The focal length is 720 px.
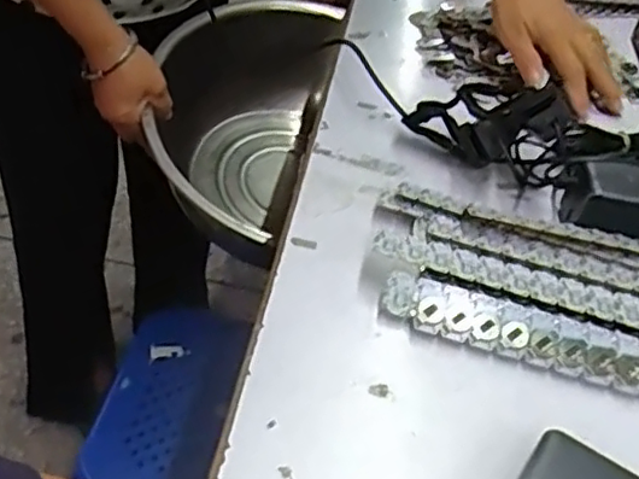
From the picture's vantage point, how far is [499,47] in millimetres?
787

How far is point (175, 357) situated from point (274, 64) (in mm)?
369

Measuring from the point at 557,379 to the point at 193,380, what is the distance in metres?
0.463

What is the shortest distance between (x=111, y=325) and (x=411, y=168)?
36.31 inches

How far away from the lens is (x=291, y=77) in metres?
0.876

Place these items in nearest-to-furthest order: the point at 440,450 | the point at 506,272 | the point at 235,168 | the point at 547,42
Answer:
the point at 440,450
the point at 506,272
the point at 547,42
the point at 235,168

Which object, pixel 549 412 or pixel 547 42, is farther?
pixel 547 42

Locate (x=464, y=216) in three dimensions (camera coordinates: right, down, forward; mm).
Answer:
(109, -18, 568)

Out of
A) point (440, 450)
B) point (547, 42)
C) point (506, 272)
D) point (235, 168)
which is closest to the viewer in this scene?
point (440, 450)

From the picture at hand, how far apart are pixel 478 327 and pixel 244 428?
17.1 cm

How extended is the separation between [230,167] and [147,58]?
22.6cm

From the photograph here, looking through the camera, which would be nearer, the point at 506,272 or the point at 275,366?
the point at 275,366

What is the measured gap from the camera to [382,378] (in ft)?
1.530

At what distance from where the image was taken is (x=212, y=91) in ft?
2.736

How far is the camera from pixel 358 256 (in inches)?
21.67

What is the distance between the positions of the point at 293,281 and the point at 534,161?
283mm

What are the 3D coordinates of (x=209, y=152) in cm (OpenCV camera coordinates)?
(-14.5, -11.2, 92.1)

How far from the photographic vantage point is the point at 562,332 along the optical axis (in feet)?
1.618

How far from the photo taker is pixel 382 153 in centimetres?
65.8

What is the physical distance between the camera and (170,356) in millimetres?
855

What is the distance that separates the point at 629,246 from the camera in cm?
56.6

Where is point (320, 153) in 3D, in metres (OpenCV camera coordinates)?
(-0.001, -0.076, 0.641)
